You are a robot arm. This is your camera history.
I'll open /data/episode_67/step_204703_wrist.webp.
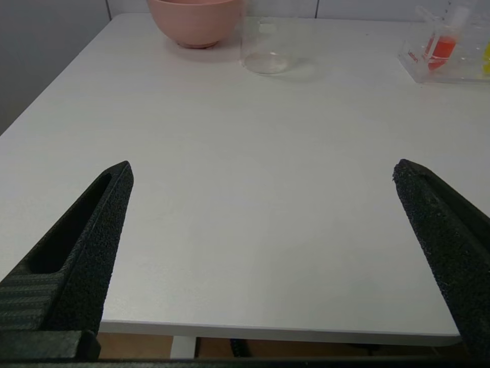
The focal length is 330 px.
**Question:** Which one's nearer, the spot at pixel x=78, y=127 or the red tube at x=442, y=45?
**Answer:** The spot at pixel x=78, y=127

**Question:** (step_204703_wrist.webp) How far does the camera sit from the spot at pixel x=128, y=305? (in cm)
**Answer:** Roughly 22.0 cm

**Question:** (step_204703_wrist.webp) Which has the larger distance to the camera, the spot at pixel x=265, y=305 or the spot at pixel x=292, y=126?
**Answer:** The spot at pixel x=292, y=126

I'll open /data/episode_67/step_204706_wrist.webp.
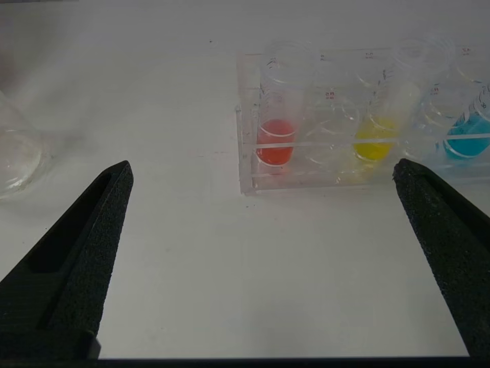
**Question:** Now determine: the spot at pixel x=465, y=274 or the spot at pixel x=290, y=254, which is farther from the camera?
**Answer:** The spot at pixel x=290, y=254

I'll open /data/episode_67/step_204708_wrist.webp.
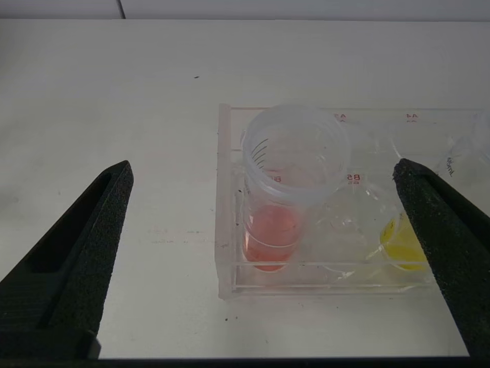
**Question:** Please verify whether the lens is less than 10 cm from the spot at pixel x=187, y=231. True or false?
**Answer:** False

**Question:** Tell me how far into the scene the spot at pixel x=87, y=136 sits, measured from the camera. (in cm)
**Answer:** Roughly 25.2 cm

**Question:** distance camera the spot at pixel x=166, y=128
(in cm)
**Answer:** Roughly 25.8 cm

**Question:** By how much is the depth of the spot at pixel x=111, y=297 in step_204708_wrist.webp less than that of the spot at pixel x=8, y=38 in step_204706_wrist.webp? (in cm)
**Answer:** 16.0 cm

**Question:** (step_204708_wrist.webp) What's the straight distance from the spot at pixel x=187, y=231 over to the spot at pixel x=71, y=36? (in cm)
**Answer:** Roughly 23.2 cm

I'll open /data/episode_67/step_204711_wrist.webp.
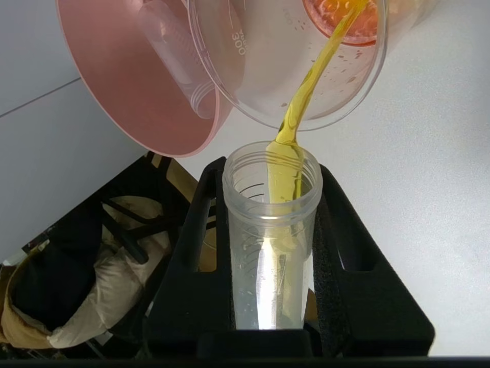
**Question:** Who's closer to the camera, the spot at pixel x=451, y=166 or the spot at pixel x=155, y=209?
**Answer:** The spot at pixel x=451, y=166

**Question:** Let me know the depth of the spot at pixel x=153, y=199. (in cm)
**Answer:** Roughly 105.0 cm

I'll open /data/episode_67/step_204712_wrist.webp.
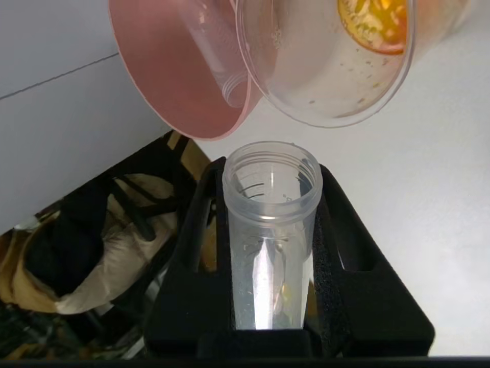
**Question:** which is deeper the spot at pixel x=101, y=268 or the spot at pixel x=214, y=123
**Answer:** The spot at pixel x=101, y=268

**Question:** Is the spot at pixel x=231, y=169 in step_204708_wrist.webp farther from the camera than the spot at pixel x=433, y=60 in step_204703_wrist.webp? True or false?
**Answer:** False

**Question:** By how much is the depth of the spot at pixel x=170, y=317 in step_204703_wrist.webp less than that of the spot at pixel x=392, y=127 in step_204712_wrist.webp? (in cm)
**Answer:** 3.4 cm

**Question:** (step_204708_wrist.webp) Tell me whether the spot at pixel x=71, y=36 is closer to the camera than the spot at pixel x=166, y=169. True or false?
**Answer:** False

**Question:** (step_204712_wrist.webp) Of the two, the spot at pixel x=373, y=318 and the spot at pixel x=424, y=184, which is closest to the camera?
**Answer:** The spot at pixel x=373, y=318

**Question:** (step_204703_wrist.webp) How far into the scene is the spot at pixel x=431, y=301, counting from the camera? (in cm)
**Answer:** Roughly 22.7 cm

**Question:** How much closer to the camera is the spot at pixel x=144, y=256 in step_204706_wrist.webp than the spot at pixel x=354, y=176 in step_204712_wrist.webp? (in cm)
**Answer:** 4.4 cm

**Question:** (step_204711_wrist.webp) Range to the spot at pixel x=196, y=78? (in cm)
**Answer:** Roughly 23.0 cm

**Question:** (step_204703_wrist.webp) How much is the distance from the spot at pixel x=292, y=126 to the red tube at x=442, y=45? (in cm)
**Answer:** Roughly 25.0 cm

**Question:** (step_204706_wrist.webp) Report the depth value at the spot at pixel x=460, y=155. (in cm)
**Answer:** Roughly 26.0 cm

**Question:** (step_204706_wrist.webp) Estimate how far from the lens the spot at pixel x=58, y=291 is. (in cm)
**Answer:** Roughly 6.8 cm

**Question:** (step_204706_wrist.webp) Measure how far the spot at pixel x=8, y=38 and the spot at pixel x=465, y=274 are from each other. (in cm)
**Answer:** Roughly 45.7 cm

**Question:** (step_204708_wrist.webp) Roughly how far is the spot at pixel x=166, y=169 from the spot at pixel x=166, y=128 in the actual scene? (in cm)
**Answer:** Roughly 3.8 cm

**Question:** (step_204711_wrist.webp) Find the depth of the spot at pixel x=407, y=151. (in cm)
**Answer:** Roughly 23.5 cm

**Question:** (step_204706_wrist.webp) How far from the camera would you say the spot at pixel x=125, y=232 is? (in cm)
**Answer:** Roughly 26.2 cm

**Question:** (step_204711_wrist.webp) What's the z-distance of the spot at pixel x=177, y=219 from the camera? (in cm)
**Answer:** Roughly 105.4 cm

